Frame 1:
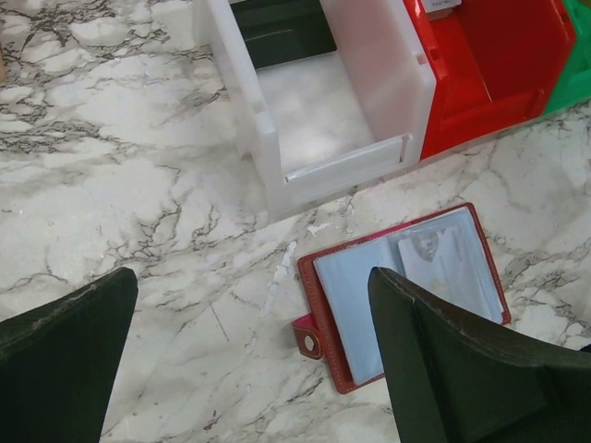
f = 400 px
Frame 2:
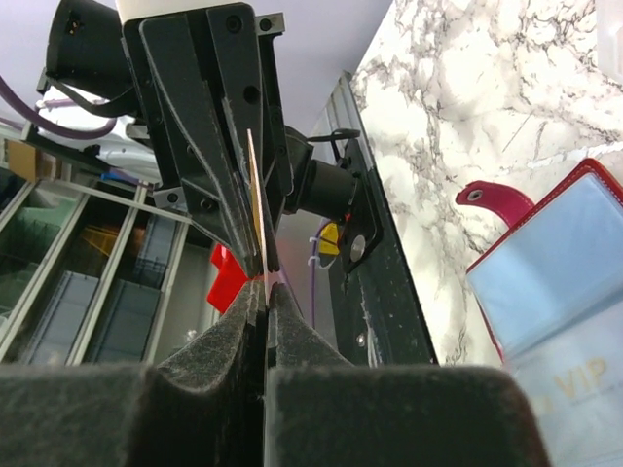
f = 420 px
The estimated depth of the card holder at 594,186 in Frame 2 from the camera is 221 millimeters.
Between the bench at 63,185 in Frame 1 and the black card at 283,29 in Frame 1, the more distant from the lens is the black card.
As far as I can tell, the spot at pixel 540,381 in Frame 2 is 218 millimeters from the camera.
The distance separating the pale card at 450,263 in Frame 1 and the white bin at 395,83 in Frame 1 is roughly 144 millimeters.
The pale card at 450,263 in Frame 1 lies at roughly 319 millimeters from the camera.
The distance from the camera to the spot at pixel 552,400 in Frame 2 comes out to 209 millimeters.
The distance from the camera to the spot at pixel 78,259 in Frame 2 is 2475 millimeters.
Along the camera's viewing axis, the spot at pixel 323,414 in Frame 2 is 31 millimeters out.
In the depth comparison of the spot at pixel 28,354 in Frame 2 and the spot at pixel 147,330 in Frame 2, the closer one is the spot at pixel 28,354 in Frame 2.
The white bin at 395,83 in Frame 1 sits 278 millimeters from the camera.
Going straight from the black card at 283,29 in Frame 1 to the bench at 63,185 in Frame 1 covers 203 millimeters.
